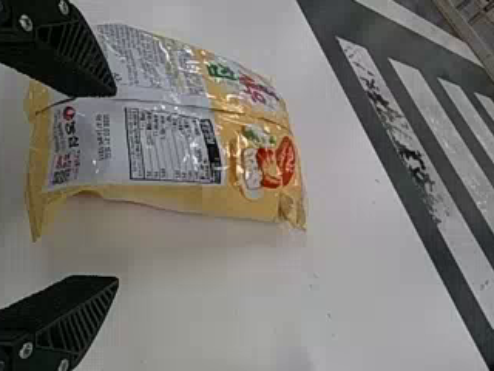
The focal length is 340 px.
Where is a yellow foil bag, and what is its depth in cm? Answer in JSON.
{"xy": [181, 146], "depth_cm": 23.0}
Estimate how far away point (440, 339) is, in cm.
36.6
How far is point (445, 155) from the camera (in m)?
2.65
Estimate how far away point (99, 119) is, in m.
0.21
